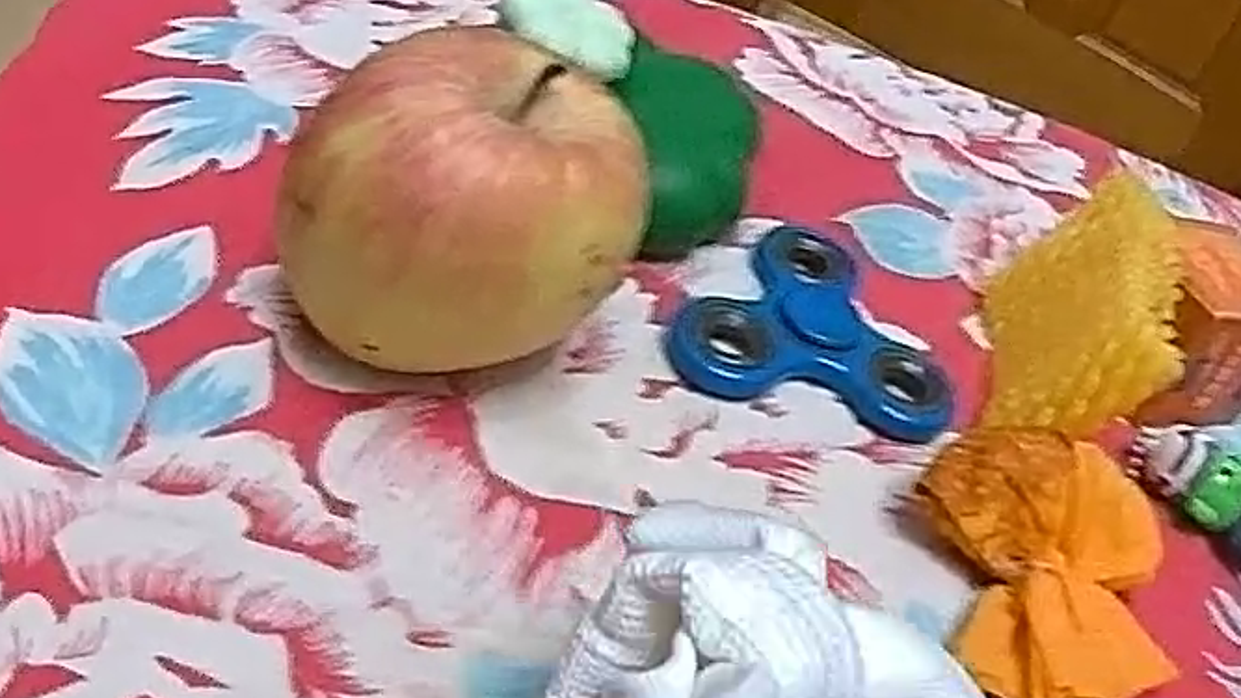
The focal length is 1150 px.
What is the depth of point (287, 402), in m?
0.221
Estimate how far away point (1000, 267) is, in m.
0.338
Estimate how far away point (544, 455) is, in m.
0.233
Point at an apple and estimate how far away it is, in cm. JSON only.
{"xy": [464, 187], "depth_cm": 19.4}
